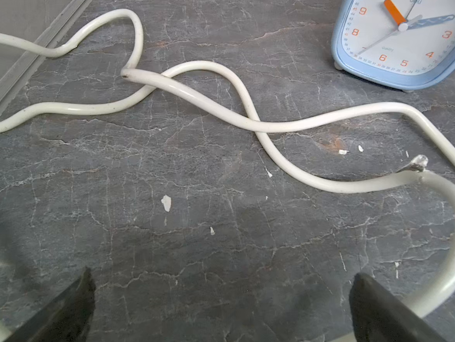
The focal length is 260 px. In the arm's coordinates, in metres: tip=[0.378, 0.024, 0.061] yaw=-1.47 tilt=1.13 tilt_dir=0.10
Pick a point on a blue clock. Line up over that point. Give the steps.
Blue clock: at (416, 11)
Where the gripper would land: (220, 314)
Offset right in the image ≈ 0.141 m
Offset up in the image ≈ 0.168 m
Image right, in the arm's axes = (cos(yaw), sin(yaw)) = (cos(-1.47), sin(-1.47)) = (0.101, -0.995)
Image up, in the arm's axes = (-sin(yaw), cos(yaw)) = (0.995, 0.101)
Move = offset right × image right + offset up × image up = 0.141 × (0.101, -0.995) + 0.168 × (0.995, 0.101) = (0.181, -0.123) m
Goal = tip + move = (0.378, 0.024) + (0.181, -0.123) = (0.559, -0.099) m
Length of the move = √(0.181² + (-0.123)²) = 0.219 m
Already lined up (within 0.02 m)? 0.219 ≥ 0.02, so no
